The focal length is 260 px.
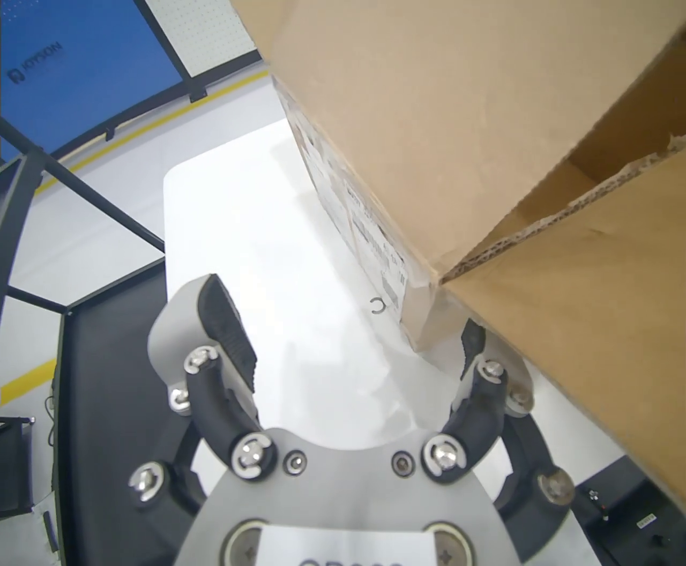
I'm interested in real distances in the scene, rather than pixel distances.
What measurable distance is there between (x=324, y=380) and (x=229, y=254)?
8.21 inches

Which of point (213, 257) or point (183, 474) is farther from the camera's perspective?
point (213, 257)

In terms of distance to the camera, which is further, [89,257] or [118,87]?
[118,87]

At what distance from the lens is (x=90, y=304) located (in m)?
0.658

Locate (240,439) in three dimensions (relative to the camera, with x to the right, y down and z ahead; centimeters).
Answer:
(-2.8, 4.1, 6.6)

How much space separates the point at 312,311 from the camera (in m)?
0.285

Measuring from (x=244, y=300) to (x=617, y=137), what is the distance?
44.5 cm

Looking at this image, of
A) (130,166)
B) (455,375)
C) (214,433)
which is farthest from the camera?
(130,166)

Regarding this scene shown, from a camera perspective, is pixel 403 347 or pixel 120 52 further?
pixel 120 52

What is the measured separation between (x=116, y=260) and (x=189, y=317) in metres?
1.610

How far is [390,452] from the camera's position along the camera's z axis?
0.197 ft

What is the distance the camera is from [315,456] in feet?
0.196

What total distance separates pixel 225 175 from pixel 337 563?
1.535ft

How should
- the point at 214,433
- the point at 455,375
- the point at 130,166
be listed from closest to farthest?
the point at 214,433
the point at 455,375
the point at 130,166

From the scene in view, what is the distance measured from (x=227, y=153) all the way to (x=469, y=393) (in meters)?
0.497

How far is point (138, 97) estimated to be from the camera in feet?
5.583

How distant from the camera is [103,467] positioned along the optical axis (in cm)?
47.7

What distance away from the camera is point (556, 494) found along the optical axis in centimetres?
6.0

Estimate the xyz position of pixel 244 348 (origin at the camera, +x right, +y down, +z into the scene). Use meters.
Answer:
(-0.045, 0.028, 0.110)

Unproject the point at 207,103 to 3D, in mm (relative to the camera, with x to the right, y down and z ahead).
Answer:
(-1011, -1292, 1763)

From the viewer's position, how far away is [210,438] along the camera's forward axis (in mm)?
66

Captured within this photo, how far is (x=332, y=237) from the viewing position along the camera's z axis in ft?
1.057
